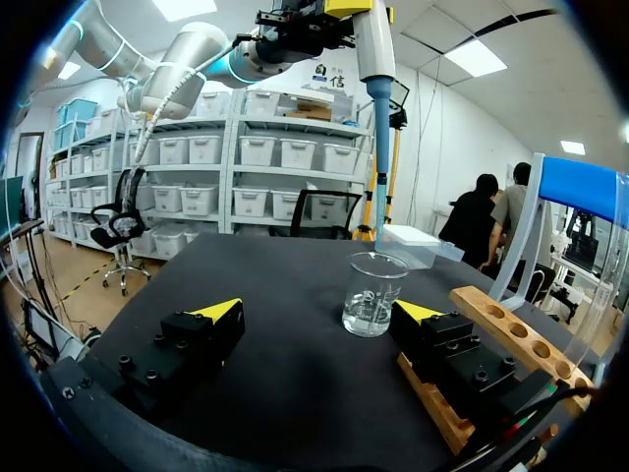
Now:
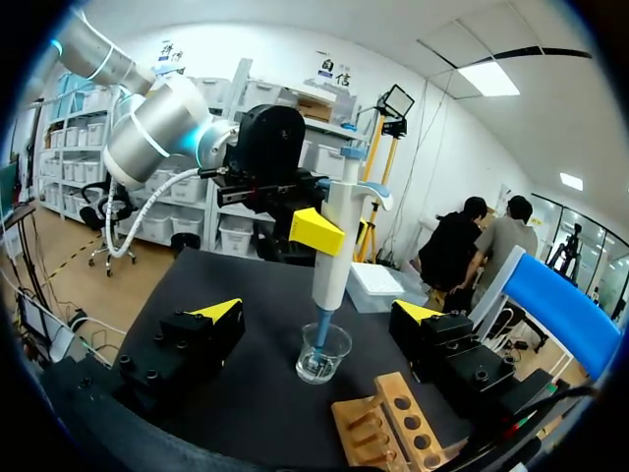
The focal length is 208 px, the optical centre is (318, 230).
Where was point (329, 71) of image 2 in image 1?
[323, 75]
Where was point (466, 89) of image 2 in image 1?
[456, 74]
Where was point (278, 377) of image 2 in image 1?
[320, 335]
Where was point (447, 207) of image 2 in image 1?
[458, 193]
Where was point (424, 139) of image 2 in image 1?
[424, 128]
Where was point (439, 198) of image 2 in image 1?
[449, 185]
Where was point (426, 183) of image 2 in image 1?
[433, 172]
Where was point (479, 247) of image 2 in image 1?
[496, 218]
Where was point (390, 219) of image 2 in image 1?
[405, 214]
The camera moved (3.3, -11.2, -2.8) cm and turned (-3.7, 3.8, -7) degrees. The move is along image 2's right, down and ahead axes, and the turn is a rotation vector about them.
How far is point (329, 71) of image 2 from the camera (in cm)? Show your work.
Same point in image 1: (323, 75)
Lens distortion: too large to triangulate
Estimated depth ~ 176.5 cm
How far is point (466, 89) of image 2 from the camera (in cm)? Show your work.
Same point in image 1: (456, 74)
Lens distortion: too large to triangulate
Estimated depth ~ 168.0 cm
